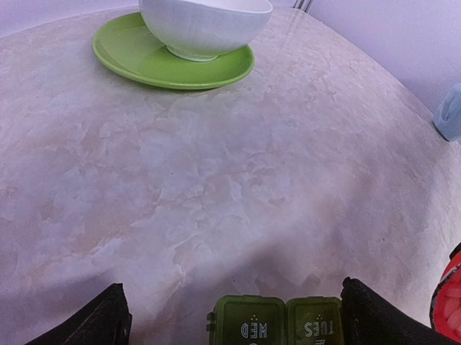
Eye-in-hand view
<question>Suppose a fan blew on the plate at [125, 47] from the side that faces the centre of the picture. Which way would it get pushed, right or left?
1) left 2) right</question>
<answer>1</answer>
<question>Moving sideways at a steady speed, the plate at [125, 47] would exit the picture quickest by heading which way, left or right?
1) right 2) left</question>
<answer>2</answer>
